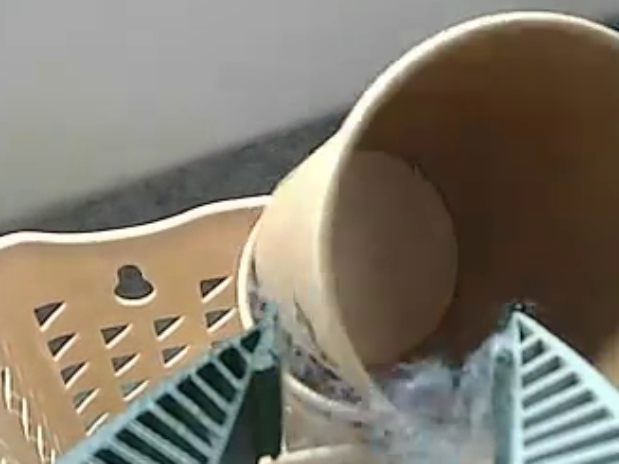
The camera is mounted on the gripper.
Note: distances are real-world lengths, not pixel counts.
How long would a straight line from the spot at pixel (16, 447) to the spot at pixel (568, 463) be? No need to be exact.
16 cm
How long would a straight line from the spot at pixel (78, 213) to the spot at pixel (247, 17) be? No need to be exact.
13 cm
How long would a straight line from the spot at pixel (396, 48) to the spot at pixel (574, 184) be? No need to be exact.
31 cm
Please verify whether the lens is less than 70 cm from the spot at pixel (396, 48). Answer yes or no.
Yes
